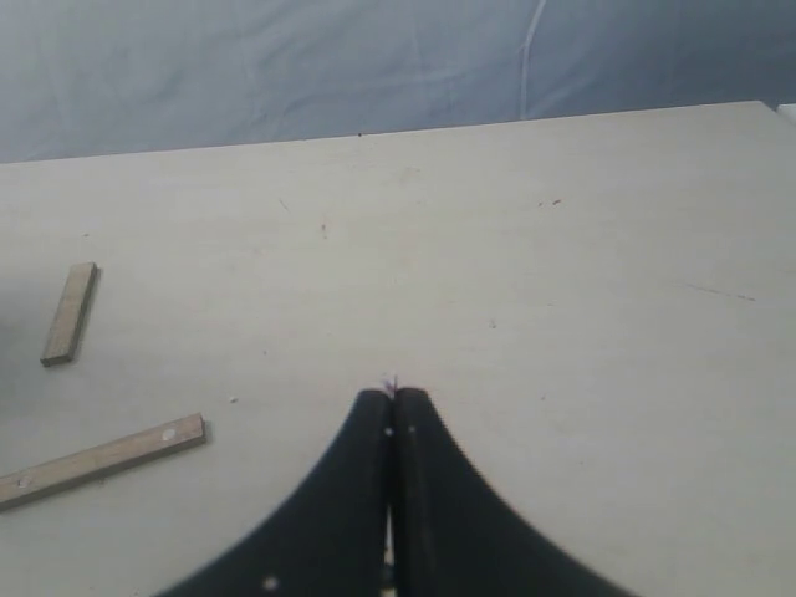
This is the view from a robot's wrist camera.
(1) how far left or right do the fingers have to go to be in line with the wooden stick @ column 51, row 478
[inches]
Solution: Left by 7.1 in
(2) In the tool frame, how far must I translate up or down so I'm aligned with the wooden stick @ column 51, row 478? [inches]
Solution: Down by 5.6 in
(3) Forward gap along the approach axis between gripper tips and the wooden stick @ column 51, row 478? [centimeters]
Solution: 16.9 cm
